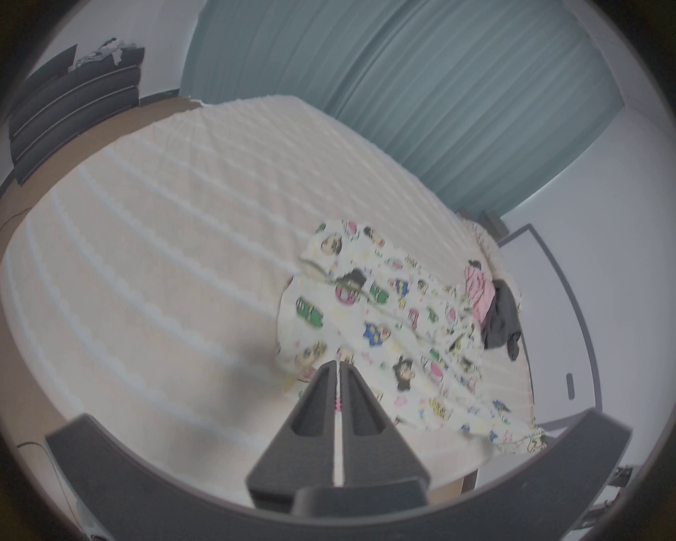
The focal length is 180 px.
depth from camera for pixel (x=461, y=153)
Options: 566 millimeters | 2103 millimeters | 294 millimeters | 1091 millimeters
1091 millimeters

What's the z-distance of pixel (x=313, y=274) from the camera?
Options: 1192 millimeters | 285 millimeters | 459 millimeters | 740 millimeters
285 millimeters

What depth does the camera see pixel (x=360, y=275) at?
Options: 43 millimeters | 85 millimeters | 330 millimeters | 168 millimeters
330 millimeters

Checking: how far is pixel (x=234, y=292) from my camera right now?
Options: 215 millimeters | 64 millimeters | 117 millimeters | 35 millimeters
215 millimeters

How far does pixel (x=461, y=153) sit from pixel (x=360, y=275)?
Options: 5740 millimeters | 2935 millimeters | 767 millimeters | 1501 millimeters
1501 millimeters

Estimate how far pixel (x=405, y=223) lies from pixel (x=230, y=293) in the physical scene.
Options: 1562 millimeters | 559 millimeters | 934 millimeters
559 millimeters

